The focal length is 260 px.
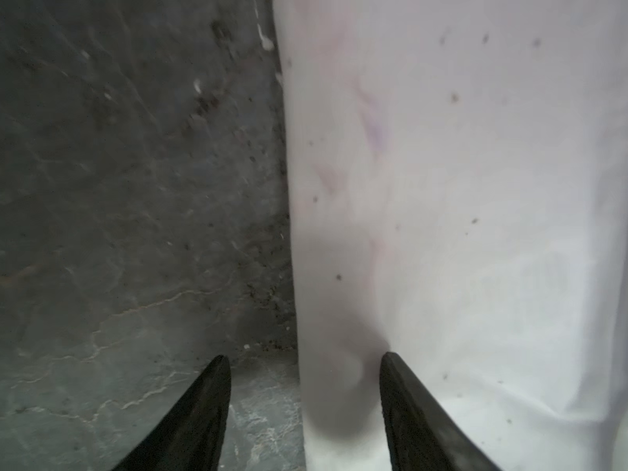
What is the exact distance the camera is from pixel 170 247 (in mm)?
106

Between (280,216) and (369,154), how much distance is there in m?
0.04

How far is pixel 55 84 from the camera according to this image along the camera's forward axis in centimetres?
9.5

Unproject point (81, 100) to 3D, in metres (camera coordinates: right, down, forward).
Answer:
(-0.089, -0.048, 0.096)

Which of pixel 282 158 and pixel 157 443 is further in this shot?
pixel 282 158

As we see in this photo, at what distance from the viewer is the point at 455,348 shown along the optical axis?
0.341ft

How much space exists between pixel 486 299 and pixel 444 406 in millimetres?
45

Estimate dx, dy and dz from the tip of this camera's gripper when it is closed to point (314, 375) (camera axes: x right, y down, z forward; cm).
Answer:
(0.4, 0.8, 1.8)

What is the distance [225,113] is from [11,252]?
0.11 metres

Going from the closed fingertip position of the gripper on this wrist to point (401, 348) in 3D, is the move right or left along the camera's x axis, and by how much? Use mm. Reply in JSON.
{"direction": "right", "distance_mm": 39}

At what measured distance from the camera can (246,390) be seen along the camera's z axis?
0.12 m

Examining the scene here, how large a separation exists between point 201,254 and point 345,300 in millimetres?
61

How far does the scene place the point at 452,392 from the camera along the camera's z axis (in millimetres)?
107

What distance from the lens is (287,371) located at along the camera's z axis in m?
0.12

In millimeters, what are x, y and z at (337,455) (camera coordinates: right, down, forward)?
(10, 91, 120)

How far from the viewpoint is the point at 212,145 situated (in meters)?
0.10

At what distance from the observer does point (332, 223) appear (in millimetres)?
102

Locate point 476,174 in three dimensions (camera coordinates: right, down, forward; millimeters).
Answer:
(56, -20, 93)

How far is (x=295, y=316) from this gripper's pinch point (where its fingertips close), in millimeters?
22

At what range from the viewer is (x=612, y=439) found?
0.10 meters

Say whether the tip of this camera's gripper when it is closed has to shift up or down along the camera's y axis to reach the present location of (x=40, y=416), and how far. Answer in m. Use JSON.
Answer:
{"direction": "down", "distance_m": 0.030}

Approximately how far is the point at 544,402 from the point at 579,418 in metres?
0.01

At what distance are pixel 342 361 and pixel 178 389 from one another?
7.3cm

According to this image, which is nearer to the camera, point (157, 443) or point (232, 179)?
point (157, 443)

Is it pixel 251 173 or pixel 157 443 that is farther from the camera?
pixel 251 173
